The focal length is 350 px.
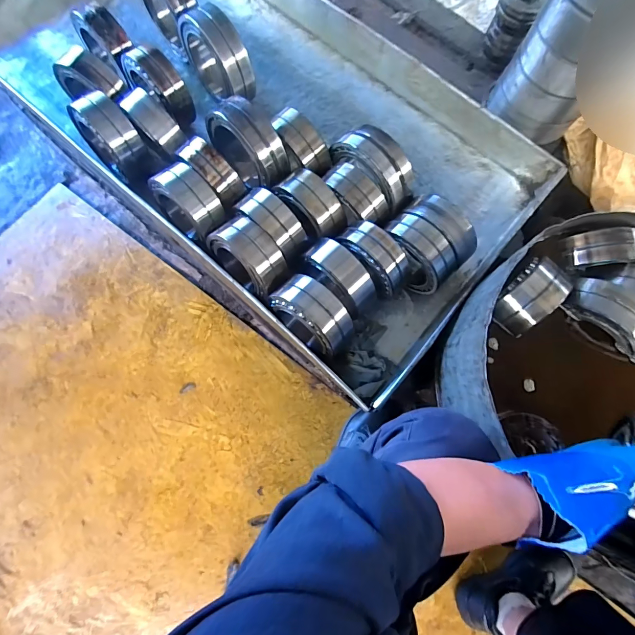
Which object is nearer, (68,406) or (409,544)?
(409,544)

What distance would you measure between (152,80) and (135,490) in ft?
2.78

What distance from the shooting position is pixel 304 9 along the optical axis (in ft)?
2.86

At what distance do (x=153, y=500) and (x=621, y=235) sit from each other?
104.3 centimetres

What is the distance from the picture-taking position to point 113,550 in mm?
699

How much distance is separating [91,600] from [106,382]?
42.1 cm

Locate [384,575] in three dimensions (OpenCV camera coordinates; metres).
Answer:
(0.047, 0.181, 0.243)

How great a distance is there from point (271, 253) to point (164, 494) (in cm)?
57.8

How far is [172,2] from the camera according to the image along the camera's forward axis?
28.94 inches

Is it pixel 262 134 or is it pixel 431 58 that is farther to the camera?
pixel 431 58

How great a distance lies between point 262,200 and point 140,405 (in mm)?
535

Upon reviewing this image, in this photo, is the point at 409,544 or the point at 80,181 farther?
the point at 80,181

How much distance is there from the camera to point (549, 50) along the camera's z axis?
0.64 meters

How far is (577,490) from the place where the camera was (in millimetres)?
314

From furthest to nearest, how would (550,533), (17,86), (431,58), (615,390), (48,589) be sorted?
(431,58)
(17,86)
(48,589)
(615,390)
(550,533)

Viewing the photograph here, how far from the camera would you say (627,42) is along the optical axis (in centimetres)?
138.8

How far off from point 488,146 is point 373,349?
570 millimetres

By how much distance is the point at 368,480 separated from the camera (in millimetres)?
298

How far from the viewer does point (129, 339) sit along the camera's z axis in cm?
80.8

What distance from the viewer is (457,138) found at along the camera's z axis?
0.86m

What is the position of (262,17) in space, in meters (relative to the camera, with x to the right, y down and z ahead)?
(-0.146, -0.791, 0.913)

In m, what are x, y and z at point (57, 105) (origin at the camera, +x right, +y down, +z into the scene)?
(-0.613, -0.501, 0.818)

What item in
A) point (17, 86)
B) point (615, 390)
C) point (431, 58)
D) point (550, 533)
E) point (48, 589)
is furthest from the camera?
point (431, 58)
